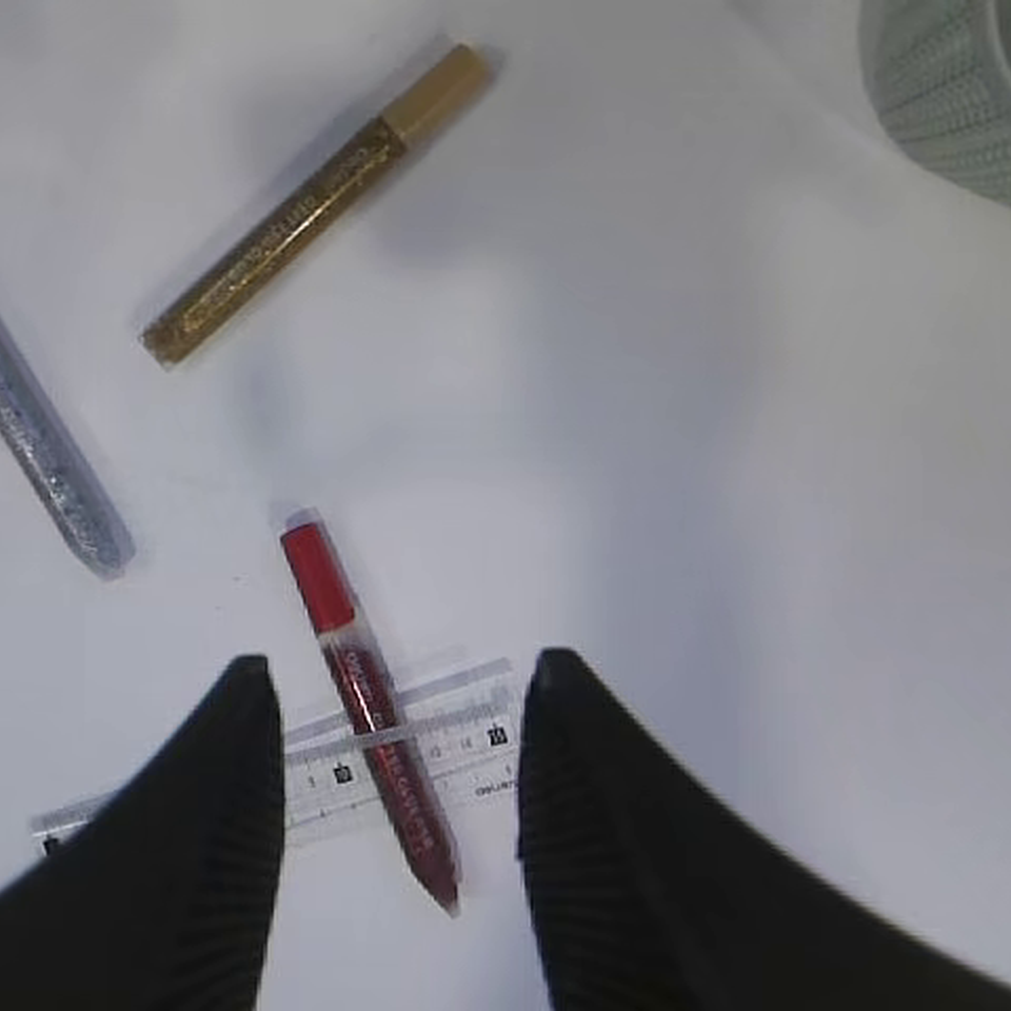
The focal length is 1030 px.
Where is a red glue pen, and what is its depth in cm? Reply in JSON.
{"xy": [346, 641], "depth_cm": 32.1}
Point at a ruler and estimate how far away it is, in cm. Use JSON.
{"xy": [464, 717], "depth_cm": 31.6}
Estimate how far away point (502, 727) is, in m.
0.314
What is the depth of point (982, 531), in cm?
31.9
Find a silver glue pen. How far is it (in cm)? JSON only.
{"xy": [55, 468], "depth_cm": 31.8}
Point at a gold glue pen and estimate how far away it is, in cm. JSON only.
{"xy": [458, 74], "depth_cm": 30.3}
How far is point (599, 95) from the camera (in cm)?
31.1
